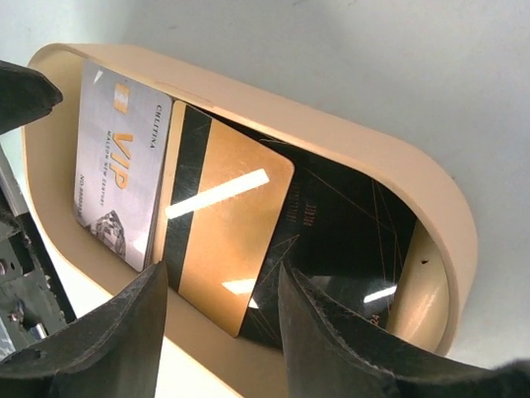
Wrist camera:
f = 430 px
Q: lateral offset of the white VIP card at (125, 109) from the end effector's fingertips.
left by 39 millimetres
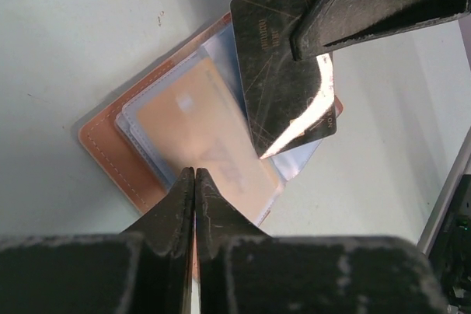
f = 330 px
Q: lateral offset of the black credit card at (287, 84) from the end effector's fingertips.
right by 49 millimetres
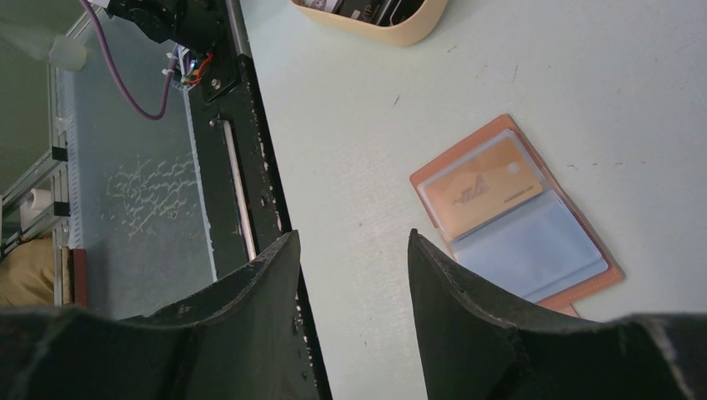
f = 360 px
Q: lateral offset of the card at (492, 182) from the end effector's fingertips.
right by 117 millimetres
